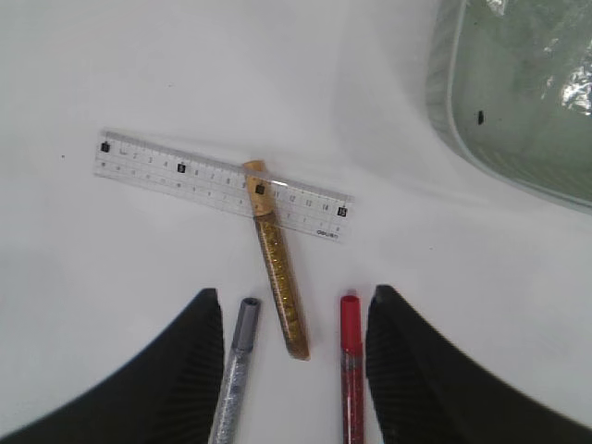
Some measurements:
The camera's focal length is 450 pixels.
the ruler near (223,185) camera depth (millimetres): 278
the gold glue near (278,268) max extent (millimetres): 126
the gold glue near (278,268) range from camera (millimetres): 275
